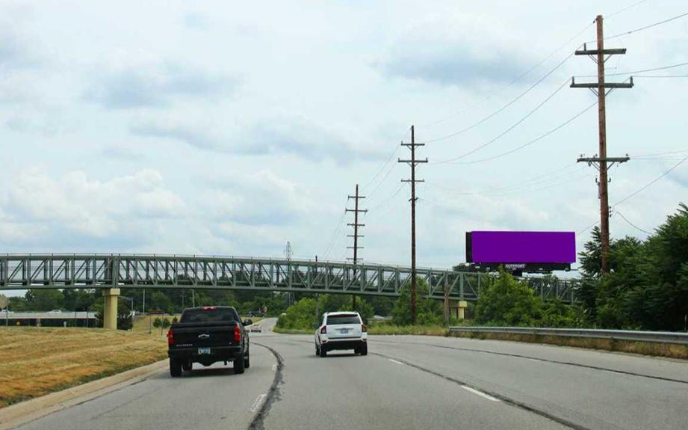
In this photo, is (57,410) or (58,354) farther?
(58,354)

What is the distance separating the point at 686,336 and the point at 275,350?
2130cm

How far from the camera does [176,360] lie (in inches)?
897

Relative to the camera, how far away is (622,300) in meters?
39.2

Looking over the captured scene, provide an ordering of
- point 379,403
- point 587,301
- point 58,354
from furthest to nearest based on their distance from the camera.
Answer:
point 587,301 > point 58,354 > point 379,403

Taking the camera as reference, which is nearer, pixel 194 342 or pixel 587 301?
pixel 194 342

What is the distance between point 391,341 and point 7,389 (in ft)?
110

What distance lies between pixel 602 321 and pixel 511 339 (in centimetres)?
480

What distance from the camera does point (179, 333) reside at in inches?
890

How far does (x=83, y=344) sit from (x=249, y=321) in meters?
14.7

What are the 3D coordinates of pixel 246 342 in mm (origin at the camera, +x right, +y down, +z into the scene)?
(-2960, 3893, 24953)

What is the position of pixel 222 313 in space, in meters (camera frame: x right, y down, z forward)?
(-3.70, 2.99, 24.85)

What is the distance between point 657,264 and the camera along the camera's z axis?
36.4 m

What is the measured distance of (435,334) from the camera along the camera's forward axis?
58.2 m

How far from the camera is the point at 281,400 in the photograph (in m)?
15.1

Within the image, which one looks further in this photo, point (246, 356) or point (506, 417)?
point (246, 356)

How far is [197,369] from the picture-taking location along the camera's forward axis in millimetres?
26756

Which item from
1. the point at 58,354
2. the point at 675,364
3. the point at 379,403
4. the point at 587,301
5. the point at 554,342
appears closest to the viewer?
the point at 379,403

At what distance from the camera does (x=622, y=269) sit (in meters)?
43.0

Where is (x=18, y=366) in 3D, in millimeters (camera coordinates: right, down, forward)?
(-9063, 4199, 22670)

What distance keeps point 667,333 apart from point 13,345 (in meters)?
27.1

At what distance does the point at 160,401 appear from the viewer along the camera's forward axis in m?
15.7

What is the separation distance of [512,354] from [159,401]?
614 inches
